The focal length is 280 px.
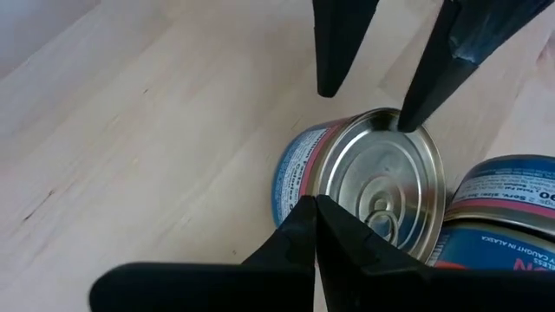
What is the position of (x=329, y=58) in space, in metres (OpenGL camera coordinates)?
(0.026, 0.052, -0.145)

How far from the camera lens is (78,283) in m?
0.148

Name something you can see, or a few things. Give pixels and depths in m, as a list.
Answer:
- blue-and-pink salmon tin (364, 185): 0.123 m

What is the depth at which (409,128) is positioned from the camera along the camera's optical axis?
0.119 meters

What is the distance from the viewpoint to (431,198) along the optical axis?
0.133m

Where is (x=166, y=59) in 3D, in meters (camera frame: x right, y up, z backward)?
(-0.076, 0.067, -0.188)

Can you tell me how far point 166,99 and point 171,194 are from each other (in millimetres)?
62

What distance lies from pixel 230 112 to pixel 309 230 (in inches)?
5.03

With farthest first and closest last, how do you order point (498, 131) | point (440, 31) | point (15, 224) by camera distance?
point (498, 131) > point (15, 224) > point (440, 31)

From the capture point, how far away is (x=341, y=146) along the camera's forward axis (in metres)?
0.117

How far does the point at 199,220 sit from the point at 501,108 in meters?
0.247

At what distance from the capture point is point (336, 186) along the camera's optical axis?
11.8 cm

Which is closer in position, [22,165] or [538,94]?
[22,165]

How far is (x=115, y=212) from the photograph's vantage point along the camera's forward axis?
0.160m

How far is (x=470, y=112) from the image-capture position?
218 mm

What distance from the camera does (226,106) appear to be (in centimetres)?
18.7

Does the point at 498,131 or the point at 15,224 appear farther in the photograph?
the point at 498,131

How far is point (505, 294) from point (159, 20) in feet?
0.739
